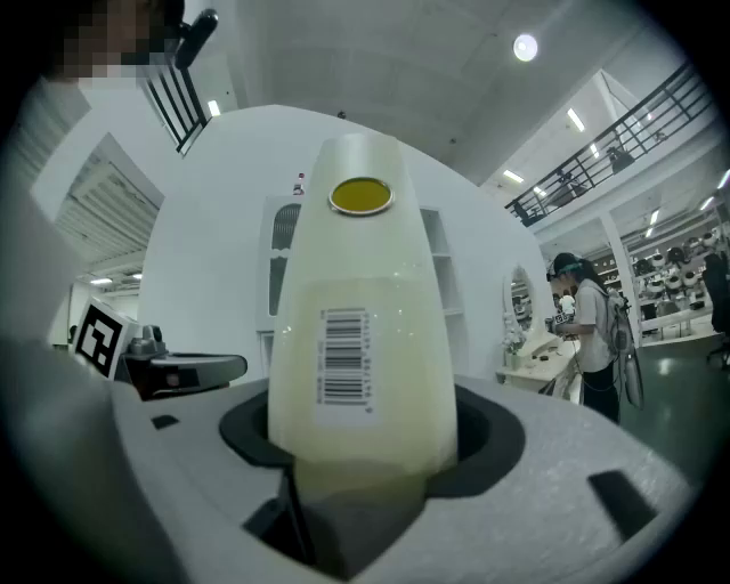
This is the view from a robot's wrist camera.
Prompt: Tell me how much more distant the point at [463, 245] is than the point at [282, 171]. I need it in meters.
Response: 0.250

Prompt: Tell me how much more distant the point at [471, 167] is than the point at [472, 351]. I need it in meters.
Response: 2.546

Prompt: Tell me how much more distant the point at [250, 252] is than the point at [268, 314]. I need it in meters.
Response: 0.253

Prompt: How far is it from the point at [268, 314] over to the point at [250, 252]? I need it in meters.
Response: 0.492

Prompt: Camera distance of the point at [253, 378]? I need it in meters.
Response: 0.716

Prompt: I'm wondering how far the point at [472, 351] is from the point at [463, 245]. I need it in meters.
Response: 0.836

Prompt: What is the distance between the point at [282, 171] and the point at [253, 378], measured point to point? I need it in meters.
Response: 1.338

